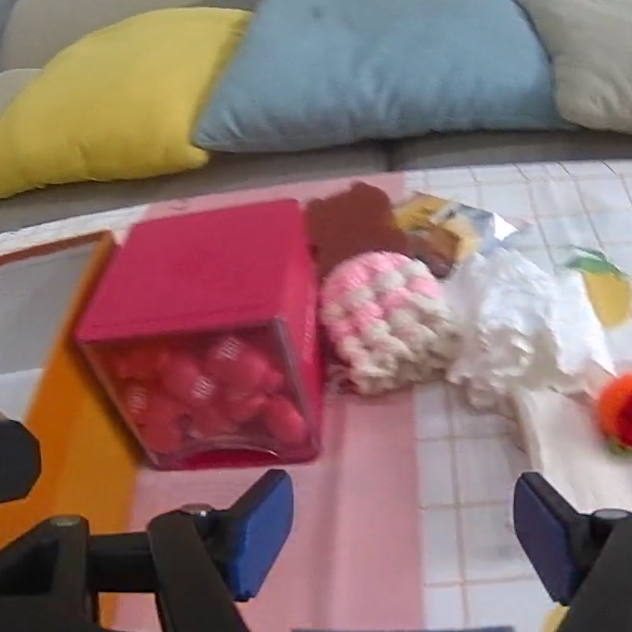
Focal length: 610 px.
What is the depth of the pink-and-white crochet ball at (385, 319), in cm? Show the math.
True size: about 9.4 cm
Edge pixels: (368, 252), (404, 387)
Size in pixels = sqrt((404 - 368)^2 + (387 - 252)^2) = 140 px
Depth = focal length * true size / size in pixels = 610 * 9.4 / 140 = 41.0 cm
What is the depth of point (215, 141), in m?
0.635
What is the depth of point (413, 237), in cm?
48.1
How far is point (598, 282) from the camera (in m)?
0.465
